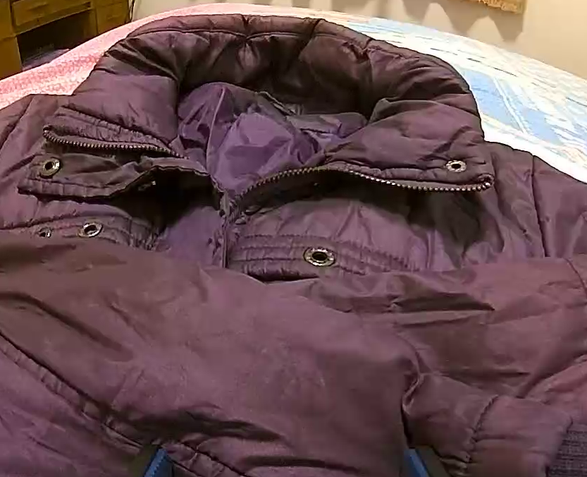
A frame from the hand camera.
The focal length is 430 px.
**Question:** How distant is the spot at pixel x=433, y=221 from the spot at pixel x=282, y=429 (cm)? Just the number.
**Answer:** 11.5

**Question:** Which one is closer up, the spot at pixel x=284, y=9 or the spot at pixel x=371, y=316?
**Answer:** spot at pixel x=371, y=316

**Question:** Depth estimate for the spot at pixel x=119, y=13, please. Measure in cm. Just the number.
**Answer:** 179.9

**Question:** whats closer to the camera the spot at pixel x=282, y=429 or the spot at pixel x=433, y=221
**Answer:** spot at pixel x=282, y=429

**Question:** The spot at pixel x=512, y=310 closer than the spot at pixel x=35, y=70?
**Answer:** Yes.

